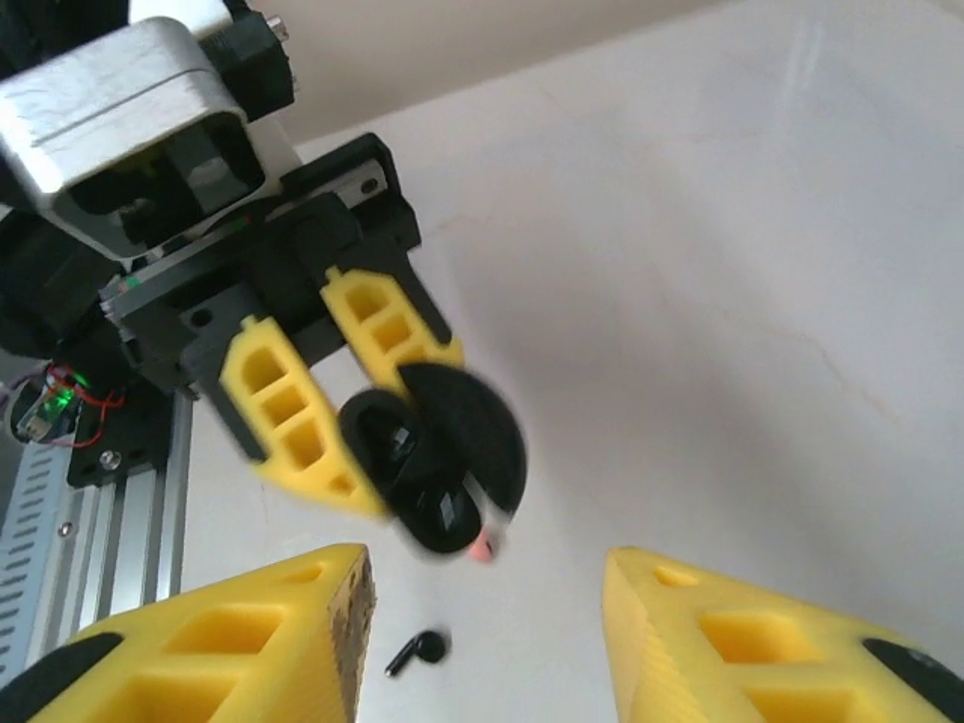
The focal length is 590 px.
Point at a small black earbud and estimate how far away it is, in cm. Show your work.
Location: (430, 646)
Edge pixels: (394, 659), (447, 642)
Apparent size = sqrt((447 - 394)^2 + (659 - 642)^2) = 56 px
Real size: about 2.8 cm
Depth = focal length * real size / apparent size = 590 * 2.8 / 56 = 29.5 cm
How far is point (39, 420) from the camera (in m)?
0.421
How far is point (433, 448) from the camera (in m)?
0.147
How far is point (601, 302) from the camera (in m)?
0.410
